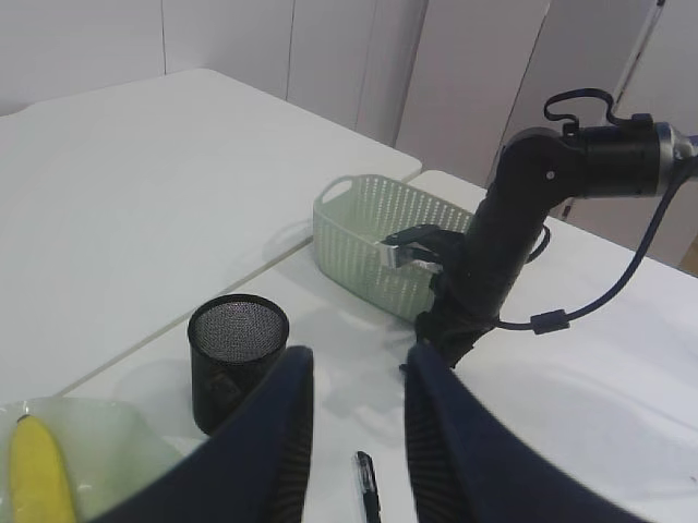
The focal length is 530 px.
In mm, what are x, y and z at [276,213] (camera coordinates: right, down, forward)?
(-109, -46, 798)

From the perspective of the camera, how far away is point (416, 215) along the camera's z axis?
737 millimetres

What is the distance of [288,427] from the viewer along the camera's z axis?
87 mm

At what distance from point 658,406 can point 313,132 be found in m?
0.732

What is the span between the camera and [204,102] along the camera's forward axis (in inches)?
42.77

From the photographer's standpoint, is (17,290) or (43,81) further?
(43,81)

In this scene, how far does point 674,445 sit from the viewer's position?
0.552 metres

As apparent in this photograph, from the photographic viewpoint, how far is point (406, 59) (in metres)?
2.048

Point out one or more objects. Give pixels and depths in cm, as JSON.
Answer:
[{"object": "holder", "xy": [237, 353], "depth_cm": 45.8}, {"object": "plate", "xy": [121, 470], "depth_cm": 42.1}]

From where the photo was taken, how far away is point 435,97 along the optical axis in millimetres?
2075

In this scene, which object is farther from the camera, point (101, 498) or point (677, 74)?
point (677, 74)

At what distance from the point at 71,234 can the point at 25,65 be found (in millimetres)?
446

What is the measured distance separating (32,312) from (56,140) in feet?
1.350

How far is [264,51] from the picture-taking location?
1409 millimetres

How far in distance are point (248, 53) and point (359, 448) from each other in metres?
1.130

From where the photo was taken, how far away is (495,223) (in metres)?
0.450

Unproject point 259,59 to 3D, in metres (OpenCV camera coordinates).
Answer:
(-0.236, -0.480, 1.402)

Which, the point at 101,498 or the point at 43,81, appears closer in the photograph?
the point at 101,498
